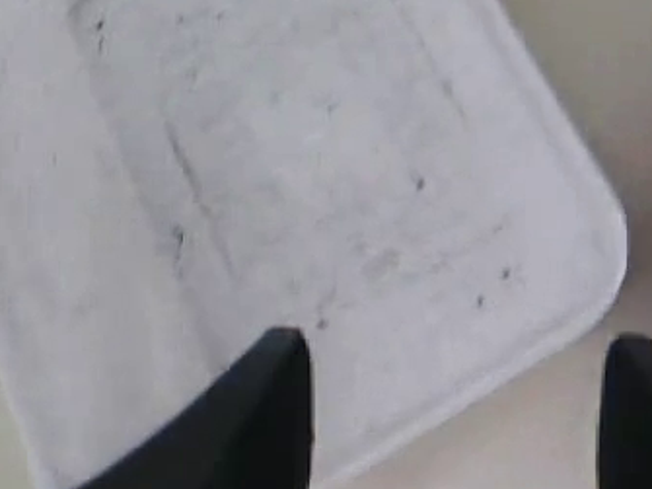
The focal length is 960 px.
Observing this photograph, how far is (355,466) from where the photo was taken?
303 mm

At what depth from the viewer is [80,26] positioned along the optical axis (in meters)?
0.36

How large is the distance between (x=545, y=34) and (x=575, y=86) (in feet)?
0.07

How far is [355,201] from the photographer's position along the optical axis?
12.27 inches

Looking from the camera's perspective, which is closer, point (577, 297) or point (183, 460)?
point (183, 460)

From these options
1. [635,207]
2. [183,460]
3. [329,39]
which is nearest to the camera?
[183,460]

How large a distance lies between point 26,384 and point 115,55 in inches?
5.17

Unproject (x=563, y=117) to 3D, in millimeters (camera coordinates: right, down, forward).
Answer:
(73, -39, 287)

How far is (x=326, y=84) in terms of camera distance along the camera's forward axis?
320 mm

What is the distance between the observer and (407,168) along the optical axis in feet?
1.00

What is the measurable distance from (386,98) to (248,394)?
22.4cm

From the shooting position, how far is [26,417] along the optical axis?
27.3 cm

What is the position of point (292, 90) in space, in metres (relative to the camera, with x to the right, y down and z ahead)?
(-0.011, -0.052, 0.325)

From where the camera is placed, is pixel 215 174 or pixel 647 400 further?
pixel 215 174

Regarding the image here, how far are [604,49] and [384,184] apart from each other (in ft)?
0.27

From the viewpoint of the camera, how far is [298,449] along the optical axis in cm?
11.2

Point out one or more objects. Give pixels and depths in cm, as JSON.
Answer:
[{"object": "basket", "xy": [236, 119], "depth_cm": 33.2}]

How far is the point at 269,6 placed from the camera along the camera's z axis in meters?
0.33
